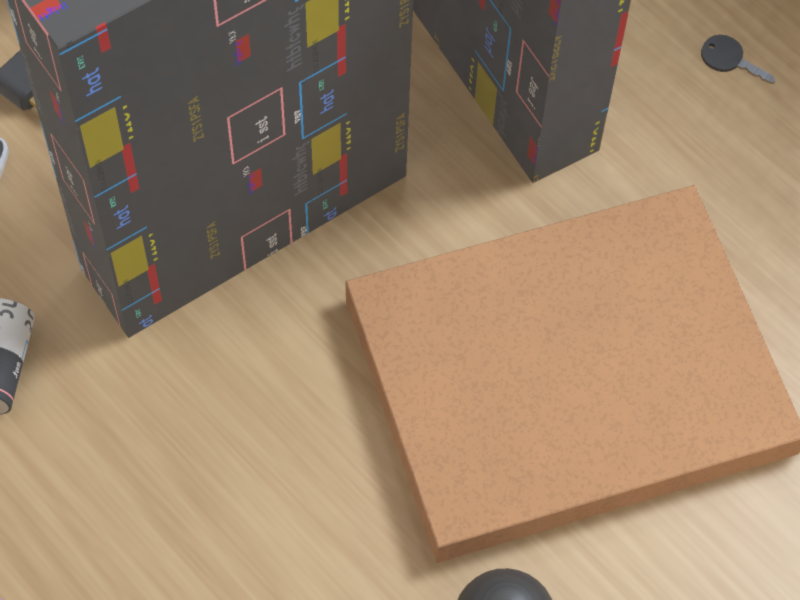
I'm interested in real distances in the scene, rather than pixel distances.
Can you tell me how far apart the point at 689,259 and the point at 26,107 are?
0.428m

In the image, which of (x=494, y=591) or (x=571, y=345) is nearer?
(x=494, y=591)

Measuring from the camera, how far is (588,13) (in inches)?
42.51

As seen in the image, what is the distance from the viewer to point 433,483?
1106 millimetres

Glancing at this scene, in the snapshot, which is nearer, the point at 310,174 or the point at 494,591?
the point at 494,591

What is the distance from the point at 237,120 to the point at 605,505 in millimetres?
305

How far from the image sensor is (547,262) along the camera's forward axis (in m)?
1.171

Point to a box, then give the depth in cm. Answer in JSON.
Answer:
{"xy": [570, 371], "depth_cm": 113.9}

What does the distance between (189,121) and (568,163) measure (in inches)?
11.91

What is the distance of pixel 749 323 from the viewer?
1.155m

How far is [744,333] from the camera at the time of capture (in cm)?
115.2

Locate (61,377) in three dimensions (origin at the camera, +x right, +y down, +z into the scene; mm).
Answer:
(-202, 46, 1161)

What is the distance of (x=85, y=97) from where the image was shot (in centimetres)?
94.3

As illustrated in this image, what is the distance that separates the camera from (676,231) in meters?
1.183

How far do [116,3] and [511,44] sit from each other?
311 mm

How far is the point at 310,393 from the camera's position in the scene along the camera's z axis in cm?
116.0

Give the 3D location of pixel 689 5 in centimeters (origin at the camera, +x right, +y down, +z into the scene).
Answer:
(19.2, -19.5, 129.1)

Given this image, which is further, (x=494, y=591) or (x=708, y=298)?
(x=708, y=298)
